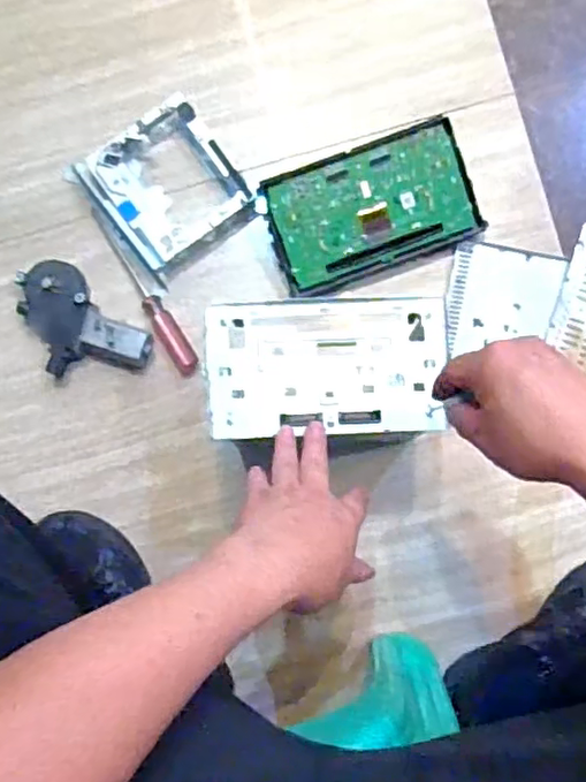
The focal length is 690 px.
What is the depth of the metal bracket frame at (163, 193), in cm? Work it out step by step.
Edge pixels: (123, 129), (208, 252)
Physical size parallel to the image plane ≈ 15.8 cm
Size in pixels = √((208 - 123)² + (252 - 129)²) = 150 px
Depth = focal length · physical size / size in pixels = 690 · 15.8 / 150 = 72.7 cm
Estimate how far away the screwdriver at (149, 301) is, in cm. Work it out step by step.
Edge pixels: (93, 216), (195, 372)
Physical size parallel to the image plane ≈ 19.9 cm
Size in pixels = √((195 - 93)² + (372 - 216)²) = 186 px
Depth = focal length · physical size / size in pixels = 690 · 19.9 / 186 = 73.8 cm
